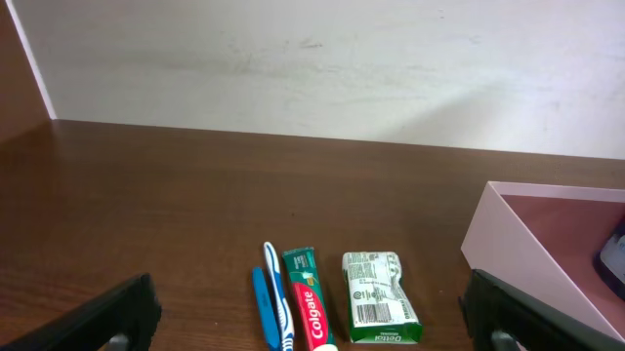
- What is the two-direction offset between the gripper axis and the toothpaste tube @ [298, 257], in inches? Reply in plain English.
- The alignment correction needed for the toothpaste tube @ [298, 257] in the tool frame is 0.6 inches left and 5.8 inches down.
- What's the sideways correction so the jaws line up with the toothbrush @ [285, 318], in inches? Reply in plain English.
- To be in line with the toothbrush @ [285, 318], the fingertips should slide 0.9 inches left.
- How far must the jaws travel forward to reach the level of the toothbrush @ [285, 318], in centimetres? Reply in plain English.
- Ignoring sideways offset, the toothbrush @ [285, 318] is ahead of the fingertips along the approach axis by 11.4 centimetres.
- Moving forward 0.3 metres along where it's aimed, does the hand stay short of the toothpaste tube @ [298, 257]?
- no
